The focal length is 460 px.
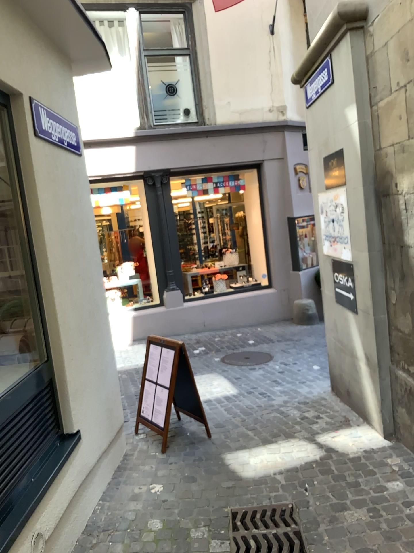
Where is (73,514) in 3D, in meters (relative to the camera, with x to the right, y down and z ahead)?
(-0.72, 1.28, 2.48)

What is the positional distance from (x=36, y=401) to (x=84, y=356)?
1.98 ft

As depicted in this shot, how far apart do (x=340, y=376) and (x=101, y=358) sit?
2226 mm

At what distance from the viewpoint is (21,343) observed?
2.66 meters

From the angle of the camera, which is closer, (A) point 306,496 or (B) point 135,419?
(A) point 306,496

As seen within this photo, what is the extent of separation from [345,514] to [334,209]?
2279 mm

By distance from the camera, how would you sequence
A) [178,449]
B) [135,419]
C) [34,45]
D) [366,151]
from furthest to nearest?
[135,419] > [178,449] > [366,151] > [34,45]

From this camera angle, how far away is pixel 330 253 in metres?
3.99

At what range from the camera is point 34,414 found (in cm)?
233

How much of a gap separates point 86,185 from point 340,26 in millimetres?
2142

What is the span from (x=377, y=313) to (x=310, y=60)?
6.79ft

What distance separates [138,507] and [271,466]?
0.95m

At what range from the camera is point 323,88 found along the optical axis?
12.4ft

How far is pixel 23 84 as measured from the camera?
8.24ft

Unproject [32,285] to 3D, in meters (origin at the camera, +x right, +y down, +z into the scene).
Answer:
(-0.98, 0.06, 2.59)

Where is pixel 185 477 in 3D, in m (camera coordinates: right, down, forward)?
(-0.15, 1.37, 3.13)

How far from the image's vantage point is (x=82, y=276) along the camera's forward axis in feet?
10.3

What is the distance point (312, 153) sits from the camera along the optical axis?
4297 millimetres

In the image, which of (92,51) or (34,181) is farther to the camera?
(92,51)

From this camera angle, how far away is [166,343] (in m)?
3.95

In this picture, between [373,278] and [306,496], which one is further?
[373,278]

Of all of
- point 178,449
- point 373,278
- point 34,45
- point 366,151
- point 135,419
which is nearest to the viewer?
point 34,45

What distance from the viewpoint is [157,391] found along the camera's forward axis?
388cm
